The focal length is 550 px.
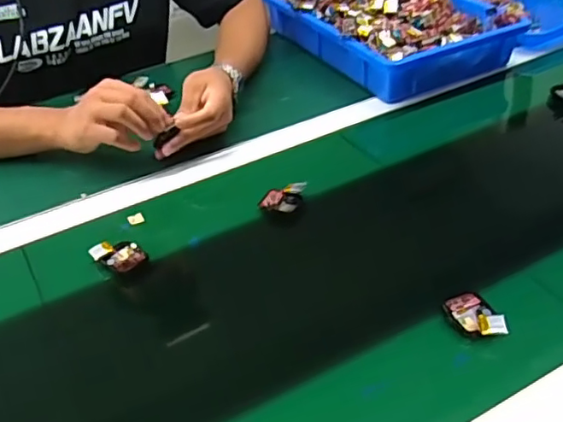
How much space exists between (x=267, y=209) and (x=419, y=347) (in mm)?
221

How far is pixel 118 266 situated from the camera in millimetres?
536

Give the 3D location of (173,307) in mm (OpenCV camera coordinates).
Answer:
(-203, 183, 1009)

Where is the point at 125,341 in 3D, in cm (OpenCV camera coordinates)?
(-26.9, 22.5, 91.8)

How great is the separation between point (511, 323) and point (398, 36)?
1.597ft

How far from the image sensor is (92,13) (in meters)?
0.817

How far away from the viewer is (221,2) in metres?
0.901

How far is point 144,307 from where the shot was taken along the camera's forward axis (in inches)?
39.42

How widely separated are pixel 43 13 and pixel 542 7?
0.831 meters

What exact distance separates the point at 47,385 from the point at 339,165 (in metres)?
0.553

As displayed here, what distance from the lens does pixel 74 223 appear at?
625mm

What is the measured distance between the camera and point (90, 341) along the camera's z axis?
879mm

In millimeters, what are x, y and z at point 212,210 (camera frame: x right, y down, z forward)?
(-91, 2, 722)

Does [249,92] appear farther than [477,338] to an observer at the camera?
Yes

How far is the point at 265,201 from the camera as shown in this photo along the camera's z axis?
61.4 cm

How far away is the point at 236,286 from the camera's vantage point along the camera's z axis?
1.007 metres

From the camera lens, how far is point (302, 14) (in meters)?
0.880

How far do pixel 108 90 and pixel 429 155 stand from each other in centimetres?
210.7

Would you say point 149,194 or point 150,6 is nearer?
point 149,194

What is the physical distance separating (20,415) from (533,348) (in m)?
0.708

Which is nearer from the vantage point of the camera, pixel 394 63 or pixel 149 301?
pixel 394 63

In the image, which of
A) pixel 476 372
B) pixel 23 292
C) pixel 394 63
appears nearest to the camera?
pixel 476 372

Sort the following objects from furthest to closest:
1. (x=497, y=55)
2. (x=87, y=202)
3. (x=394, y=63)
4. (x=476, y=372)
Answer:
(x=497, y=55) → (x=394, y=63) → (x=87, y=202) → (x=476, y=372)
